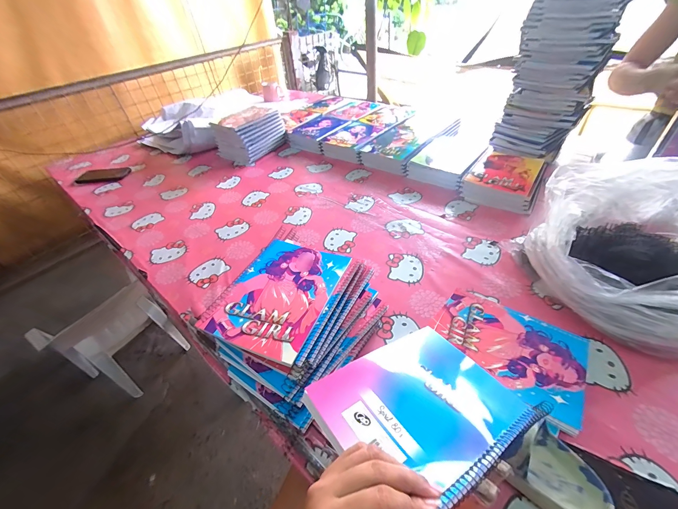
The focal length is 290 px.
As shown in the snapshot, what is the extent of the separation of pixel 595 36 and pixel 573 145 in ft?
3.12

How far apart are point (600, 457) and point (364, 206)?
61.2 cm

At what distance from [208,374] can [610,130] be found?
7.004ft

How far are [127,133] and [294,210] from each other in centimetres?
112.4

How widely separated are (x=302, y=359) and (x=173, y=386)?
1.33 meters

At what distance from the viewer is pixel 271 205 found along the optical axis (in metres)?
0.81

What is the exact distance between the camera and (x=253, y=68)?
1.68m

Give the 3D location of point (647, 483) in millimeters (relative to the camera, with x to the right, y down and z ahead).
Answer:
(339, 252, 324)

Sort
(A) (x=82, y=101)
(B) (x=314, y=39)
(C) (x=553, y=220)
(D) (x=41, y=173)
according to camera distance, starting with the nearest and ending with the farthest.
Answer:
(C) (x=553, y=220) < (A) (x=82, y=101) < (D) (x=41, y=173) < (B) (x=314, y=39)

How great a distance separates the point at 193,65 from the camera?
1432 millimetres

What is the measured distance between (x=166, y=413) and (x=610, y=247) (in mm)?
1612

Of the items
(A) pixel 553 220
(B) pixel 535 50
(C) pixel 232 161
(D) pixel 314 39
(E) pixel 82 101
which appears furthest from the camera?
(D) pixel 314 39

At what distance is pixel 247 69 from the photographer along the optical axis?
1.65 m

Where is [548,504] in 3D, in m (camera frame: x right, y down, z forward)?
(0.209, 0.249, 0.294)

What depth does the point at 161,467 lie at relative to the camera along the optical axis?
120.4 cm

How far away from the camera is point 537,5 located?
0.73 m

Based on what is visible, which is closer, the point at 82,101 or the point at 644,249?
the point at 644,249

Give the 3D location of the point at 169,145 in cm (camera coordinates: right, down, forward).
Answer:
(-71.2, -45.8, 123.9)

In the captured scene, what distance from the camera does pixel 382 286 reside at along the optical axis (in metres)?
0.57

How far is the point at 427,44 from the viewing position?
82.89 inches

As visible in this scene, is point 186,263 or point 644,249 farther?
point 186,263

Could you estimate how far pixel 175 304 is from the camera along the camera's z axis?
0.57m

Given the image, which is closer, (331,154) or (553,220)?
(553,220)
